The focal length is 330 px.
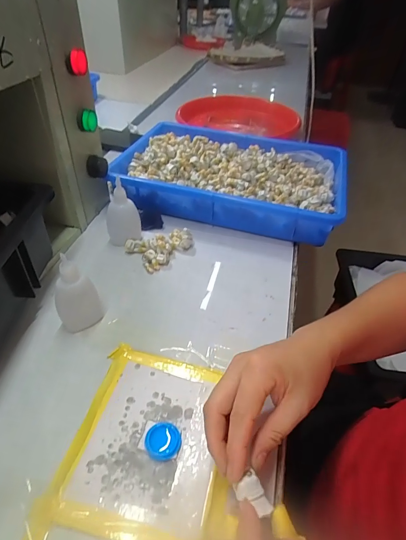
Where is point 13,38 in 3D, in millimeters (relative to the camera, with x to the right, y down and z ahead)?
(-176, -215, 306)

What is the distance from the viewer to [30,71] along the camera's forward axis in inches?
13.15

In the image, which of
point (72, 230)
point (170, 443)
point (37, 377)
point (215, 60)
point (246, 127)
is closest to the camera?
point (170, 443)

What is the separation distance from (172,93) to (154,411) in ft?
3.541

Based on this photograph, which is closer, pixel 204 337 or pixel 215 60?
pixel 204 337

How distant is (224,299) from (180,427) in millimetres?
163

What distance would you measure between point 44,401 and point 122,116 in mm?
942

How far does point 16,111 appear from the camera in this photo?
1.227ft

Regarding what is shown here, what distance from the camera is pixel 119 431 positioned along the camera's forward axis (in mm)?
285

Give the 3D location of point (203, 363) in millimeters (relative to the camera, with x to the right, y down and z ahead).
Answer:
(1, 97, 340)

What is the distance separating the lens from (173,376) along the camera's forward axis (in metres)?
0.325

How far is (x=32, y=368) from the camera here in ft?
1.076

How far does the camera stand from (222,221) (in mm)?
510

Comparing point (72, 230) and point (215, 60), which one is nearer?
point (72, 230)

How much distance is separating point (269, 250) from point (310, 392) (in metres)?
0.265

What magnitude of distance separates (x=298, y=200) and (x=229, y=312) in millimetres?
236

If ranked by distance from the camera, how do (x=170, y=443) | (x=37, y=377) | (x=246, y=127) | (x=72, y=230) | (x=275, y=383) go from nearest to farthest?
(x=275, y=383) → (x=170, y=443) → (x=37, y=377) → (x=72, y=230) → (x=246, y=127)

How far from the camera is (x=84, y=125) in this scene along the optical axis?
0.437 m

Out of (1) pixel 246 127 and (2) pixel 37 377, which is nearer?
(2) pixel 37 377

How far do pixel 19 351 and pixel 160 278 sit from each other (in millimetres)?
178

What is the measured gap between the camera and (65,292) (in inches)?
13.20

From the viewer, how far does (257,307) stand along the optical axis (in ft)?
1.314

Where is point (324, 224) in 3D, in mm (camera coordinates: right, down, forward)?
(166, -63, 450)
